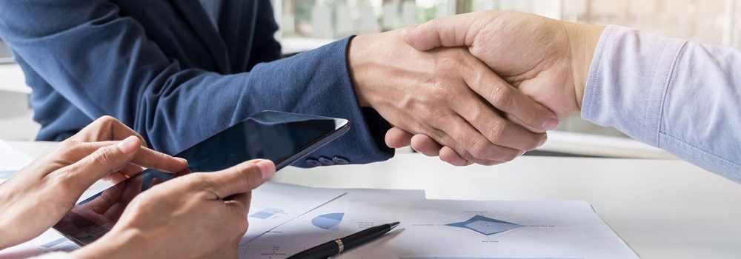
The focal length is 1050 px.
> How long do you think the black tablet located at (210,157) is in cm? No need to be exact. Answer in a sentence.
I'd guess 23 cm.
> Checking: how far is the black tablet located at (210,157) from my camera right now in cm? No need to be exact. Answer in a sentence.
I'd estimate 79 cm.
